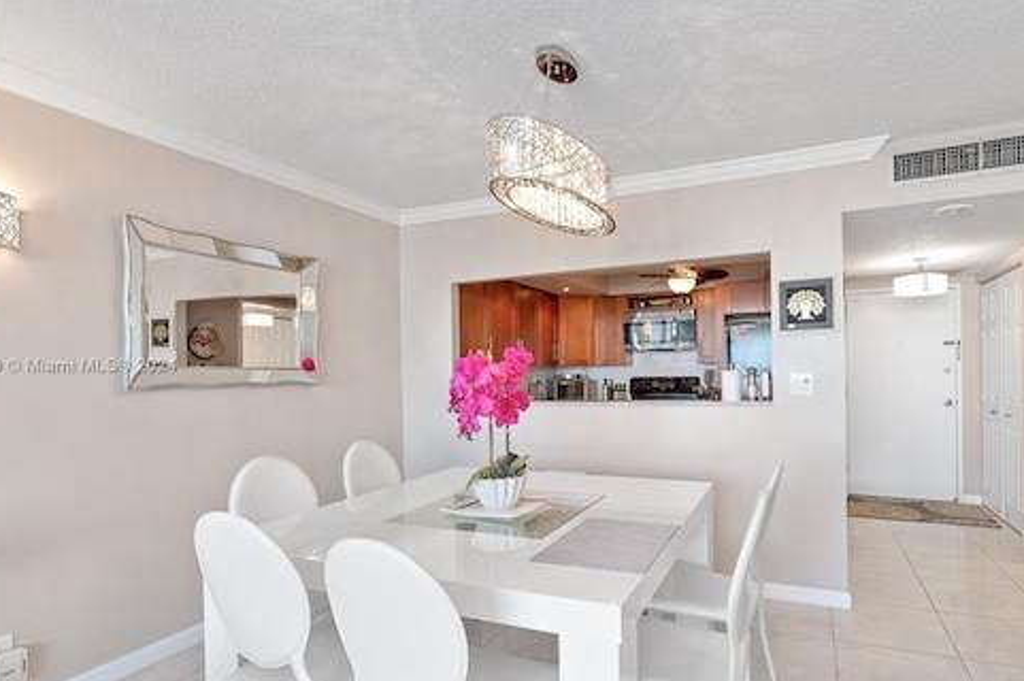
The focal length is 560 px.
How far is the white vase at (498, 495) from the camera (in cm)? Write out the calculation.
Endpoints: (470, 488), (524, 483)
True size ~ 19.5 cm
Apparent size = sqrt((524 - 470)**2 + (488 - 483)**2) = 54 px
Distance = focal length * true size / apparent size = 560 * 19.5 / 54 = 202.2 cm
